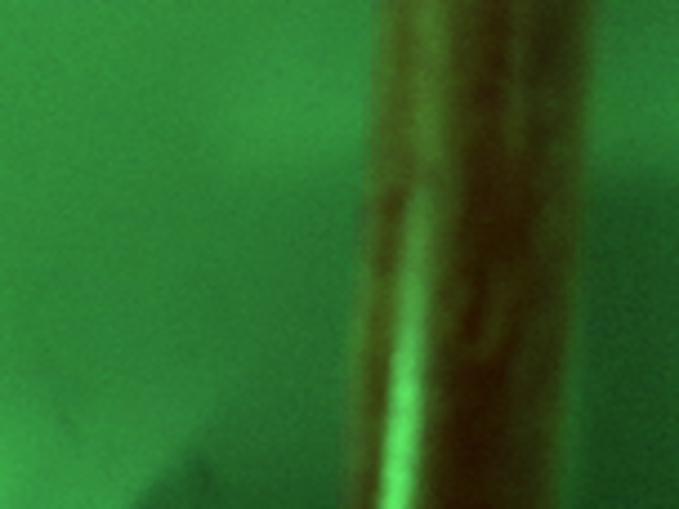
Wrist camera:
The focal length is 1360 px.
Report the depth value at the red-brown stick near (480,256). Somewhere near 6.2 centimeters.
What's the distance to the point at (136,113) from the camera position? Around 6.4 centimeters.
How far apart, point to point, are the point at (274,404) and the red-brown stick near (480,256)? I'd say 1.2 centimeters.
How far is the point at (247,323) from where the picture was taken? It's 6.5 centimeters away.
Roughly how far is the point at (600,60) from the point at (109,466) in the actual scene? About 3.0 centimeters apart.
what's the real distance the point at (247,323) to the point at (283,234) Looks like 0.5 centimeters.
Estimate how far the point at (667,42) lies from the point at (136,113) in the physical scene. About 2.5 centimeters apart.
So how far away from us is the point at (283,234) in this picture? Depth: 6.5 centimeters.
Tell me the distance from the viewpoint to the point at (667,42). Around 6.5 centimeters.
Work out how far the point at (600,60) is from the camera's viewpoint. Its depth is about 6.5 centimeters.
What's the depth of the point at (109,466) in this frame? It's about 6.5 centimeters away.
